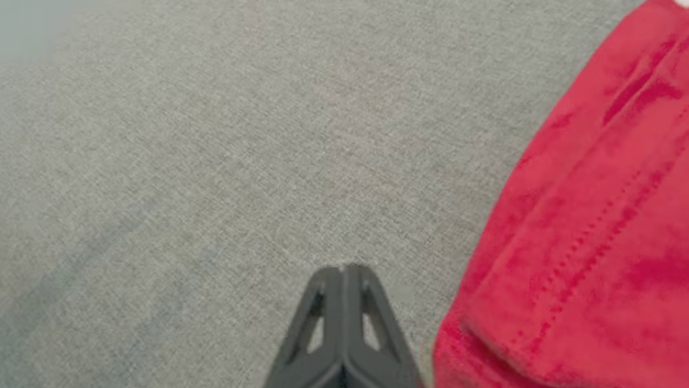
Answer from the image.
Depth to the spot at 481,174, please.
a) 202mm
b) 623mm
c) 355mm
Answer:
a
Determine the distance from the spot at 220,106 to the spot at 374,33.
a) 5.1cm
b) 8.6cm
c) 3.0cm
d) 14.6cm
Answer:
b
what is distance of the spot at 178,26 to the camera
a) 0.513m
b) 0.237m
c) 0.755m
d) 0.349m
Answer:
d
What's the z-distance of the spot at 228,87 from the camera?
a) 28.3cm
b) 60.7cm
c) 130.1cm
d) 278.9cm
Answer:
a
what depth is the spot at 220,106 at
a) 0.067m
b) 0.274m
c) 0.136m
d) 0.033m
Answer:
b
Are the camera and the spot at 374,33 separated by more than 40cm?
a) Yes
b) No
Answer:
b
